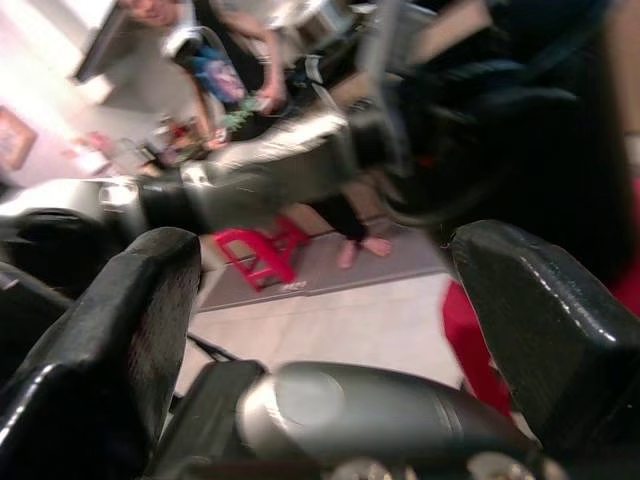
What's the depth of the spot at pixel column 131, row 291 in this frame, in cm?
6.7cm
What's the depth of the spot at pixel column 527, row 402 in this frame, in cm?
7.7cm
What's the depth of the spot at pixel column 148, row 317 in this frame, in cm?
6.8cm
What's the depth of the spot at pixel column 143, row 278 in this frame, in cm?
7.0cm
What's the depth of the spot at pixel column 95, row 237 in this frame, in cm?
26.1cm
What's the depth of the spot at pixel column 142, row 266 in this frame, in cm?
7.2cm
